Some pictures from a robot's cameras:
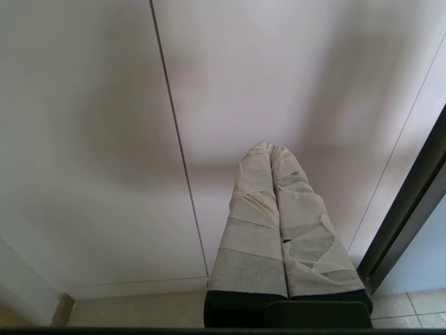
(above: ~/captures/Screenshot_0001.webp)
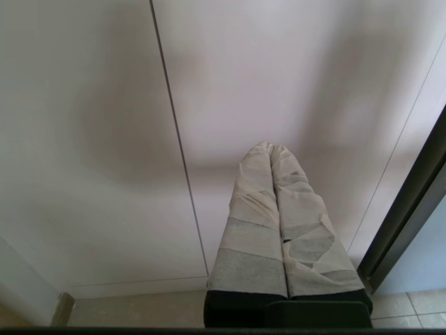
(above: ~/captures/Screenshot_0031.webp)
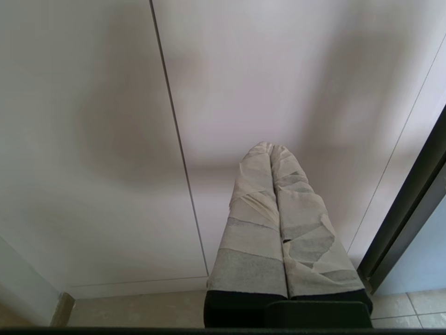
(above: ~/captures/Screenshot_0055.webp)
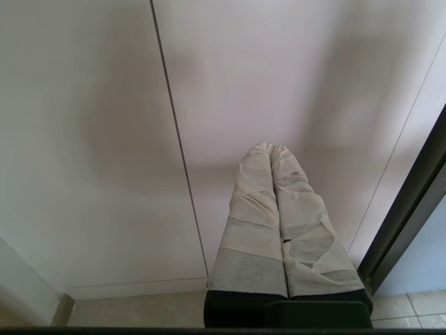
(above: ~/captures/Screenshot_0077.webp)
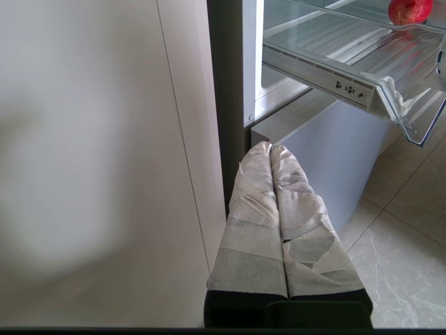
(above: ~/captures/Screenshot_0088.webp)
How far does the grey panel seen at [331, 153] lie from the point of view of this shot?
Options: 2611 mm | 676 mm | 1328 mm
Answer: 676 mm
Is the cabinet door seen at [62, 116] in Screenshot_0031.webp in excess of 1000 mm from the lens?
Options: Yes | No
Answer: No
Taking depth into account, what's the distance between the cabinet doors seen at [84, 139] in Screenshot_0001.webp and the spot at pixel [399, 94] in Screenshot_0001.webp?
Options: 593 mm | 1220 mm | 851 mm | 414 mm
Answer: 593 mm
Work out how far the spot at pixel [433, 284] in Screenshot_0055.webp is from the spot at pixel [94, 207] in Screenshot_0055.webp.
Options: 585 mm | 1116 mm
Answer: 1116 mm
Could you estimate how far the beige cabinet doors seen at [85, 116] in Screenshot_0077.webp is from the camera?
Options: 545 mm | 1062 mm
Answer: 545 mm
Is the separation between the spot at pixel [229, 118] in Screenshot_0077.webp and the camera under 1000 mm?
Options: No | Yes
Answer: Yes
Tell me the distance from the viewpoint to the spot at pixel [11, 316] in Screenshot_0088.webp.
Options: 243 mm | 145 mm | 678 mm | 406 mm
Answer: 406 mm
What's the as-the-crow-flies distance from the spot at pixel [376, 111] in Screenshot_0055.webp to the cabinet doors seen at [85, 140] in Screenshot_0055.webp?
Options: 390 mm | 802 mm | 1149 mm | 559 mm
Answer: 559 mm
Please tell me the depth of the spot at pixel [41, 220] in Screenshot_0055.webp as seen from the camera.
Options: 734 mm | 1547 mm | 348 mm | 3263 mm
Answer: 734 mm
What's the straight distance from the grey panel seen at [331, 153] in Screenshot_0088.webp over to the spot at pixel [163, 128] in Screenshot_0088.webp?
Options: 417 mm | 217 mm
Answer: 417 mm
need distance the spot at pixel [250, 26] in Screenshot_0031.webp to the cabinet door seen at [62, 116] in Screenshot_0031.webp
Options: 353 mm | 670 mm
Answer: 353 mm
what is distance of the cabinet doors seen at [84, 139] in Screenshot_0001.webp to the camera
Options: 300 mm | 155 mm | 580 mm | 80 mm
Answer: 580 mm
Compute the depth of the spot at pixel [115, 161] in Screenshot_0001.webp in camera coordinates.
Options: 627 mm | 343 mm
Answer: 627 mm
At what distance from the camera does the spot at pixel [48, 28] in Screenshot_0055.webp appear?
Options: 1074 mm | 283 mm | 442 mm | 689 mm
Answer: 442 mm
